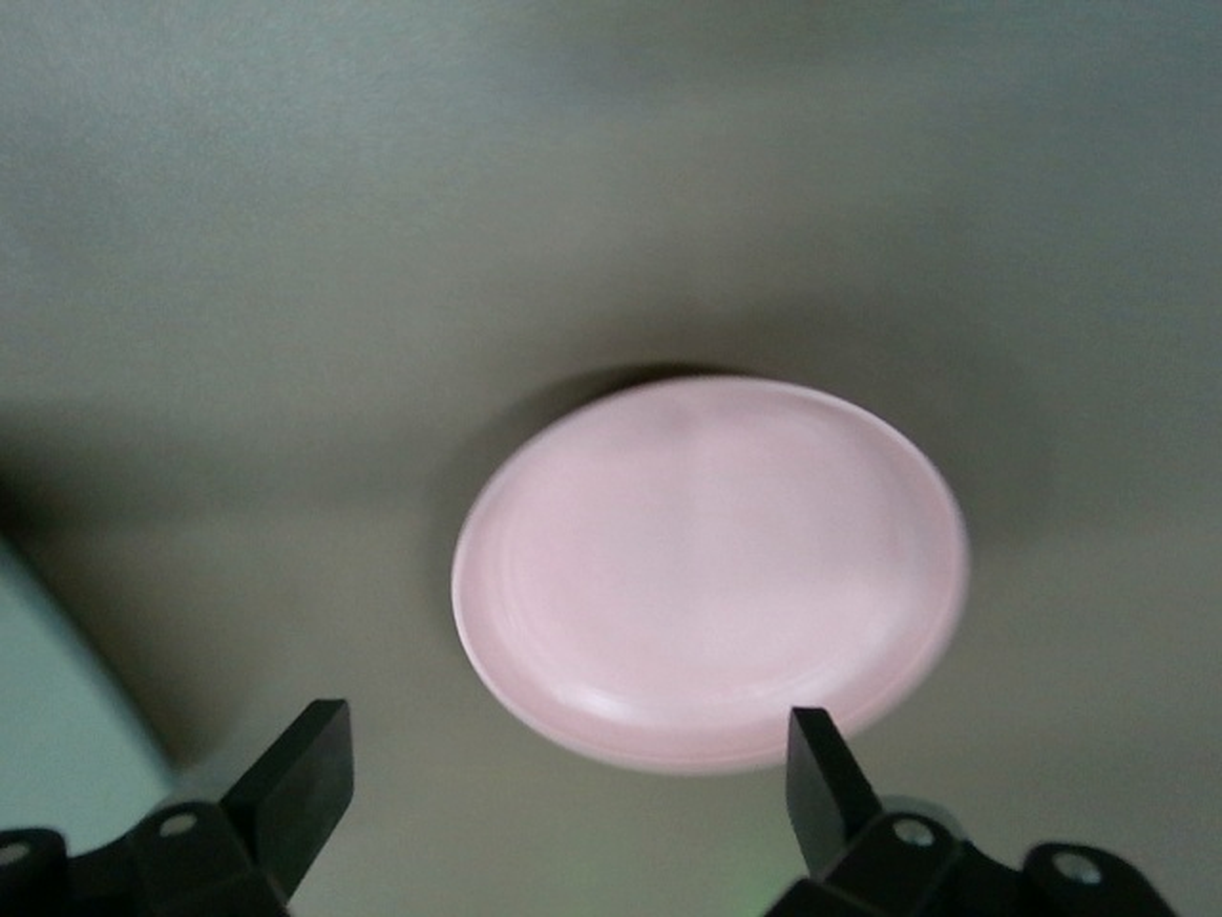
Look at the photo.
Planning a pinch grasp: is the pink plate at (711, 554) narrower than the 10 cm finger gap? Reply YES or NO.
NO.
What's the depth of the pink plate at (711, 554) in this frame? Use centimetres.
30.0 cm.
